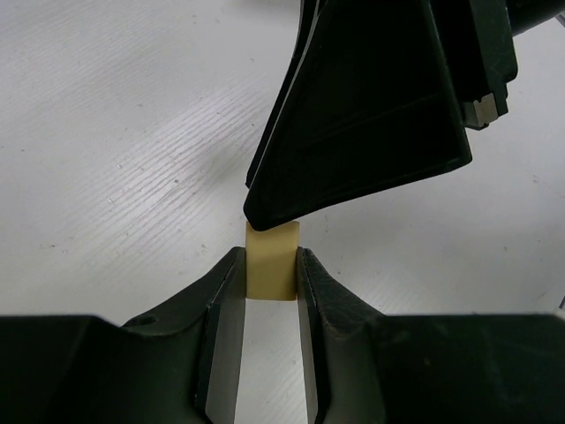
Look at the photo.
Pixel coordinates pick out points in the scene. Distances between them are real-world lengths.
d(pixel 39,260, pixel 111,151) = 8 cm
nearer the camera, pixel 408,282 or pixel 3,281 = pixel 3,281
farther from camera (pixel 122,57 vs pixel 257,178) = pixel 122,57
